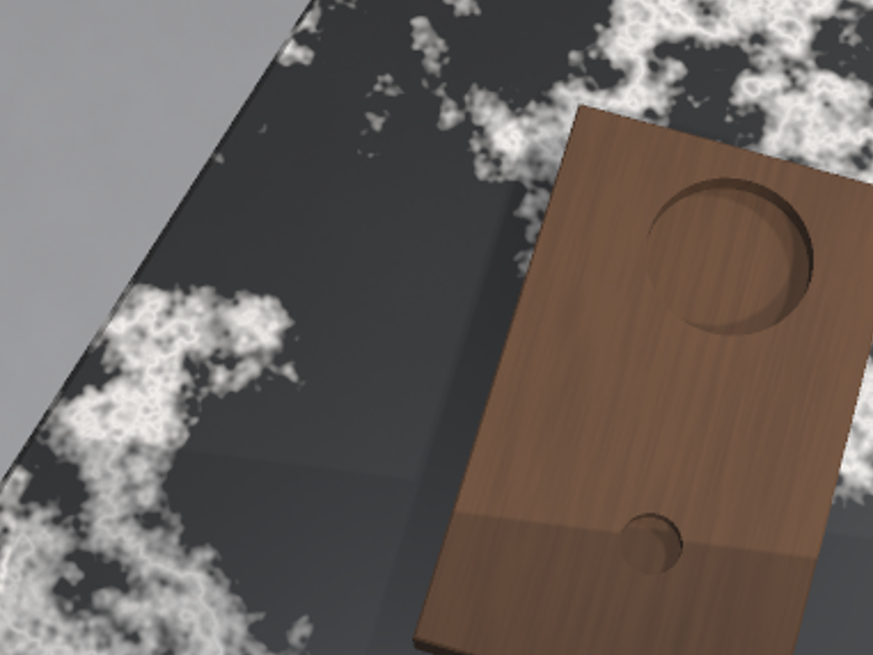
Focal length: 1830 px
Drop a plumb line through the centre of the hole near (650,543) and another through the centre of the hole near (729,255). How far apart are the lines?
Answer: 0.061 meters
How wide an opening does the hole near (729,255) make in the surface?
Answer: 0.033 meters
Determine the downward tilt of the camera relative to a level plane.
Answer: 71°
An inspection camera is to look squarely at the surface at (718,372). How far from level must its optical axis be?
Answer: 90°
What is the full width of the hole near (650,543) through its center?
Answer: 0.012 meters
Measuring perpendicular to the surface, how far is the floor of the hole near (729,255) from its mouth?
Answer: 0.005 meters
